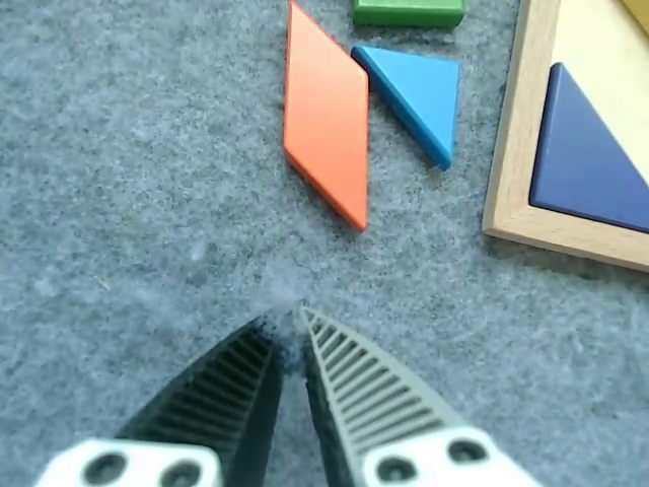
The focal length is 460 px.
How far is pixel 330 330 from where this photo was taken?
118 mm

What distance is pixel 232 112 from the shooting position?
0.475 feet

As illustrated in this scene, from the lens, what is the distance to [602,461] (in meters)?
0.134

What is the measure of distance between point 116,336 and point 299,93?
0.292ft

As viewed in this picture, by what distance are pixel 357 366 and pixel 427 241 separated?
5.4 cm

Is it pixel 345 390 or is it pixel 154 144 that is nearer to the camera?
pixel 345 390

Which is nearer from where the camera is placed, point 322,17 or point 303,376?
point 303,376

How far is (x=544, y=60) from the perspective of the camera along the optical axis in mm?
144

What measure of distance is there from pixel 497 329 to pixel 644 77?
0.097m

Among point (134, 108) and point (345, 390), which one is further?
point (134, 108)

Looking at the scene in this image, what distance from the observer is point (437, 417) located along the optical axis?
0.084 metres

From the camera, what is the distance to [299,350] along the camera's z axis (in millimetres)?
125

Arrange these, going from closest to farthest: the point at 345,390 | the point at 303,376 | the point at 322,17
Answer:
the point at 345,390 < the point at 303,376 < the point at 322,17

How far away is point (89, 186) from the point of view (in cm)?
13.9

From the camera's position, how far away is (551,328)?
0.139m

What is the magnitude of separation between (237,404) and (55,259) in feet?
0.261

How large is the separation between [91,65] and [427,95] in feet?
0.346

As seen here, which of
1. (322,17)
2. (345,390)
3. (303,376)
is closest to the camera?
(345,390)

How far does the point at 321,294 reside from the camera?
137 mm

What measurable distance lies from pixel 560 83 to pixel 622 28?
37 millimetres

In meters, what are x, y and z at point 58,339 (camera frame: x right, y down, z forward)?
(-0.077, 0.027, 0.132)

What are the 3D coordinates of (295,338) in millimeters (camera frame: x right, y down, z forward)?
(-8, 26, 125)

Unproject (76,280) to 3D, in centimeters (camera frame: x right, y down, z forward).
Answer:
(-7.3, 1.1, 13.5)
